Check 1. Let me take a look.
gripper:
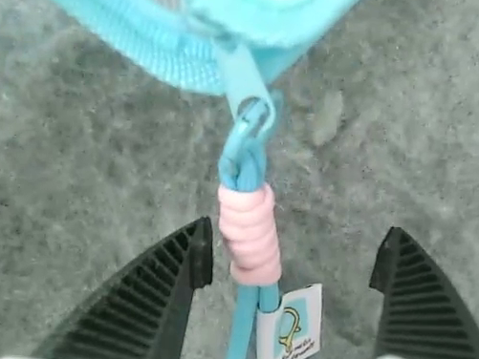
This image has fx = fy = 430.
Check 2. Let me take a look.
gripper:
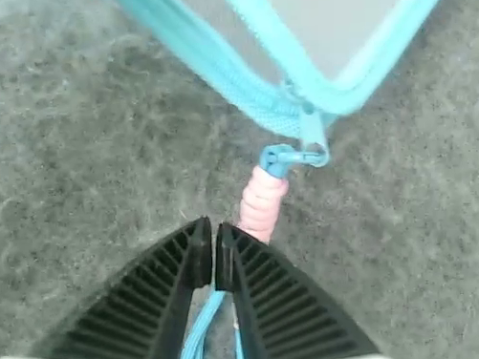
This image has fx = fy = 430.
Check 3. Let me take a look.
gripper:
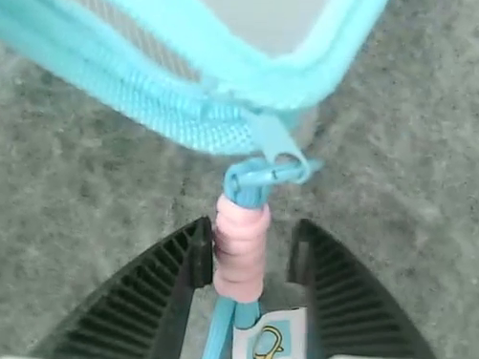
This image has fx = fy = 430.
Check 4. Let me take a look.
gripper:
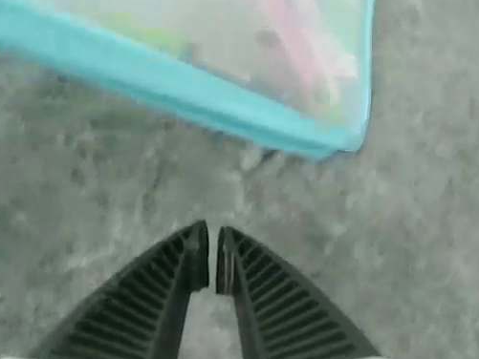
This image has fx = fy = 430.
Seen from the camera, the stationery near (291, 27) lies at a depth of 239 millimetres.
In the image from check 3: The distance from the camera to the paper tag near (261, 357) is 164 millimetres.
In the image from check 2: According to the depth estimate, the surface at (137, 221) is 211 millimetres from the camera.
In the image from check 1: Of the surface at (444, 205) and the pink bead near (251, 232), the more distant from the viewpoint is the surface at (444, 205).
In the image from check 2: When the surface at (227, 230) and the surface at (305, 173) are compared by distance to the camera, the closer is the surface at (227, 230).
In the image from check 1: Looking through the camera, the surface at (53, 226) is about 168 millimetres away.
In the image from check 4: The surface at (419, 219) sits 239 millimetres from the camera.
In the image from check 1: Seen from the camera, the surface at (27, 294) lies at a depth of 166 millimetres.
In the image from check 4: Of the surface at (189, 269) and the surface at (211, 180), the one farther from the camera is the surface at (211, 180).
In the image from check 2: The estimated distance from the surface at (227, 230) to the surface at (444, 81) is 174 millimetres.
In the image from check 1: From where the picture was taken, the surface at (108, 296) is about 94 millimetres away.
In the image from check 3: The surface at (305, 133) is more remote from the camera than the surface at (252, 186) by 58 millimetres.
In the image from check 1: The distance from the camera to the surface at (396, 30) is 183 millimetres.
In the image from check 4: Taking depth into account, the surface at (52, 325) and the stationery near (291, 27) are 193 millimetres apart.
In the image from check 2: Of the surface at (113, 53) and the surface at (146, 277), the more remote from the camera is the surface at (113, 53).
